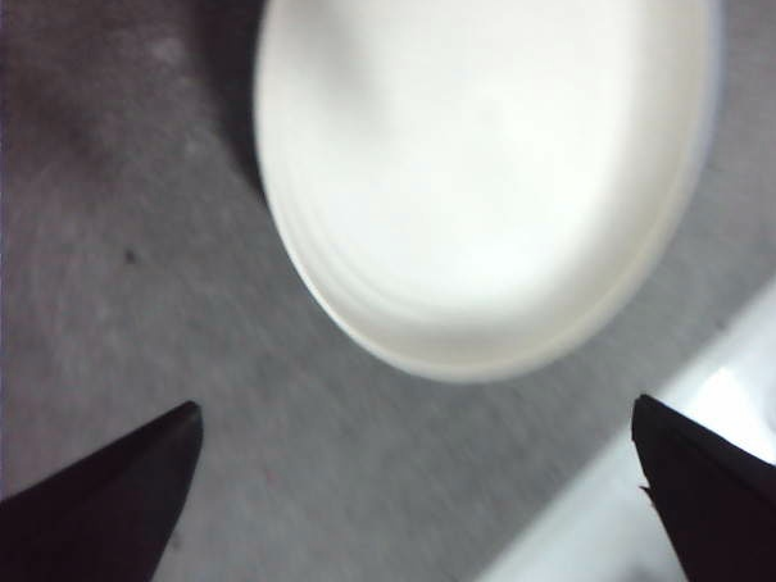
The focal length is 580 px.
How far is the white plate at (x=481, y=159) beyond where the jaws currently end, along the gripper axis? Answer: 13.1 centimetres or so.
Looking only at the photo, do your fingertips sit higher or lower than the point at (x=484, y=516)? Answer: In the photo, the fingertips appear higher than the point at (x=484, y=516).
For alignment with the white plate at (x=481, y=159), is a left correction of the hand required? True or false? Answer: False.
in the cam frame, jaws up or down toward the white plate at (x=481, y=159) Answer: In the picture, up.
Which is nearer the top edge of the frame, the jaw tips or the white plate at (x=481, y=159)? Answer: The white plate at (x=481, y=159) is nearer the top of the frame than the jaw tips.
